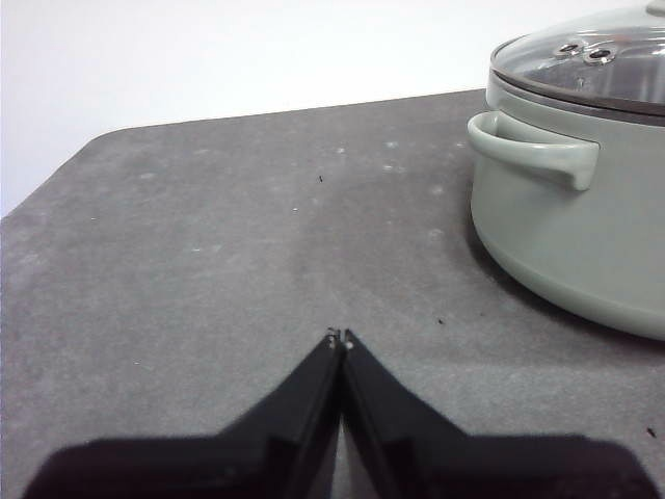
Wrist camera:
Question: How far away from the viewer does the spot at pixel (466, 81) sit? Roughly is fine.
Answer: Maybe 0.77 meters.

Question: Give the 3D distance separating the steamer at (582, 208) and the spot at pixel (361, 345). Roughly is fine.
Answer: Somewhere around 0.18 meters.

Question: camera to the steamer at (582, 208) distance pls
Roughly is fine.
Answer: Roughly 0.25 meters.

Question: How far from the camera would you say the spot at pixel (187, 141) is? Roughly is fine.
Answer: It's roughly 0.67 meters from the lens.

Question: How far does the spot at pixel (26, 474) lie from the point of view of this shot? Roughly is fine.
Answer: That's 0.24 meters.

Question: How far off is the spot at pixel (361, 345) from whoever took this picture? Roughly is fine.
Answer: It's roughly 0.12 meters from the lens.

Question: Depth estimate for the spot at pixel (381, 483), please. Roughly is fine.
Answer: Its depth is about 0.07 meters.

